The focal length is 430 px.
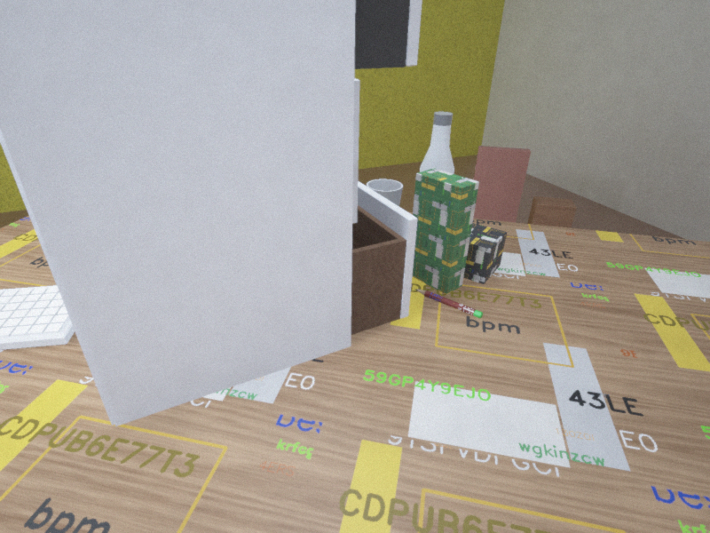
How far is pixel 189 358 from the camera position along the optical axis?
44.8 cm

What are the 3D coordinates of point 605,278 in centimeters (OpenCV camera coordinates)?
(41.4, 2.0, 71.2)

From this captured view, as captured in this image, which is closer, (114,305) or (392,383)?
(114,305)

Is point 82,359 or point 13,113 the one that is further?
point 82,359

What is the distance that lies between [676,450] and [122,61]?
1.966 feet

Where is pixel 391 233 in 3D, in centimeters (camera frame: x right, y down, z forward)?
(4.7, -4.3, 55.2)

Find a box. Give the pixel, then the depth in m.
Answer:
(443, 227), 0.622 m

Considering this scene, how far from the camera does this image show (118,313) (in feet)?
1.282

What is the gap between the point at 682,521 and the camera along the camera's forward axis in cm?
36.8

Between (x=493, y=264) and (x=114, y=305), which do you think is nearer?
(x=114, y=305)

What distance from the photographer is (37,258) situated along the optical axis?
2.426 ft

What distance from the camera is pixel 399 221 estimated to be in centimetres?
54.0

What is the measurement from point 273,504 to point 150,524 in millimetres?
101

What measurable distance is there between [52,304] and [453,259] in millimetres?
567

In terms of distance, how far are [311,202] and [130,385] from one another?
25.7 cm

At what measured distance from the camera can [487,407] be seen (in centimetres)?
47.3

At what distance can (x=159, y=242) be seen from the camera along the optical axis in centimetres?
38.0

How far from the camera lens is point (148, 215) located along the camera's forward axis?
0.365 metres

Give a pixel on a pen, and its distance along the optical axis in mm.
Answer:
(451, 303), 630 mm
